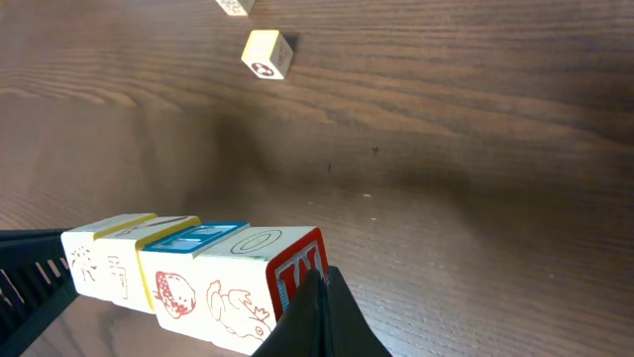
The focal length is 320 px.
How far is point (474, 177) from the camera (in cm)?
21.2
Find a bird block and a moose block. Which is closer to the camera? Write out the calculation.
Bird block: pixel (267, 55), depth ≈ 27.7 cm
Moose block: pixel (80, 237), depth ≈ 13.0 cm
Depths: 13.0 < 27.7
Closer to the camera: moose block
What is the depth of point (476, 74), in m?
0.23
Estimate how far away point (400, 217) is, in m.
0.22
